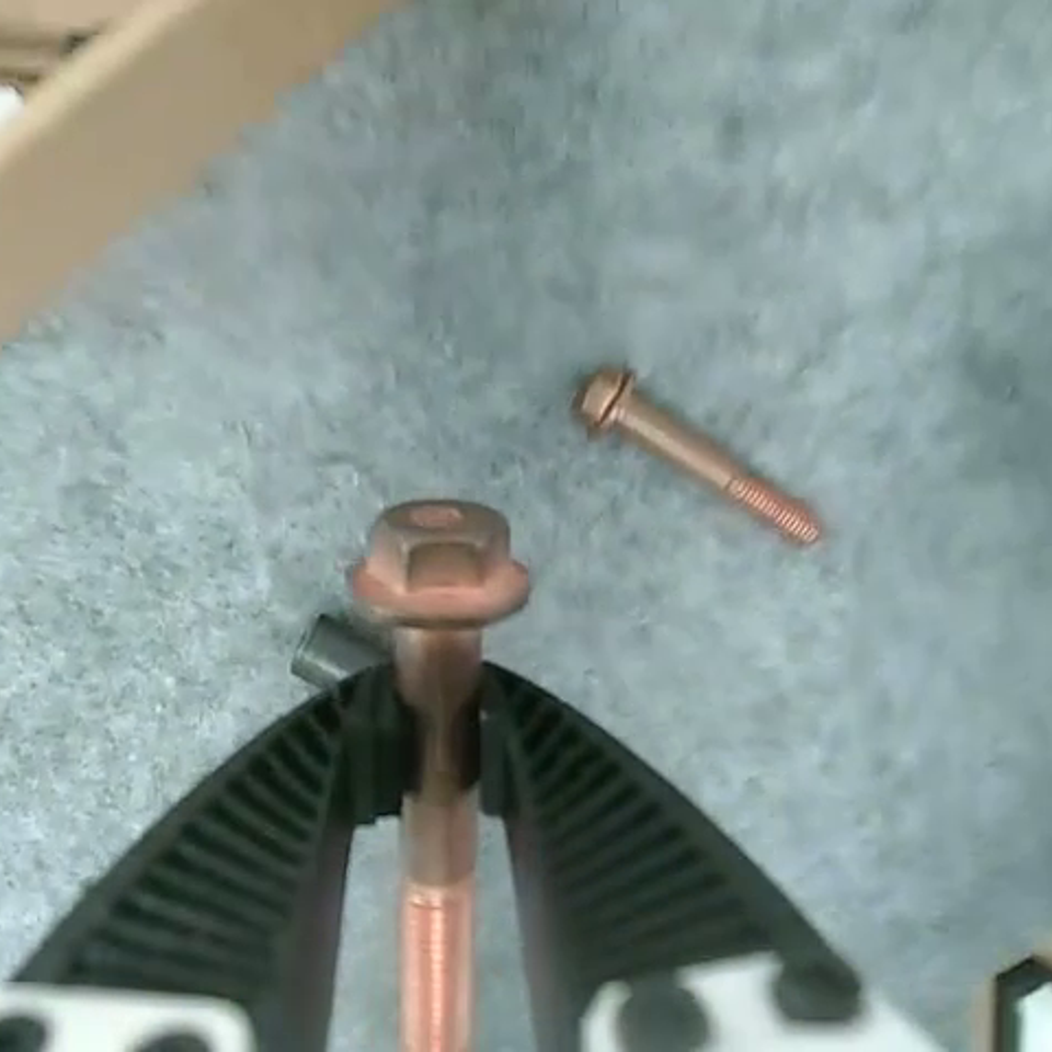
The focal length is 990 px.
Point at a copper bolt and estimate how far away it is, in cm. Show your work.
Position in the image: (608, 399)
Edge pixels: (586, 384), (792, 541)
Span in the image = sqrt((792 - 586)**2 + (541 - 384)**2) = 259 px
Physical span ~ 7.1 cm
Depth = focal length * physical span / span in the image = 990 * 7.1 / 259 = 27.1 cm
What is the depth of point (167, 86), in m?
0.215
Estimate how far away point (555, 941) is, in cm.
8.4
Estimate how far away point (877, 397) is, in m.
0.270
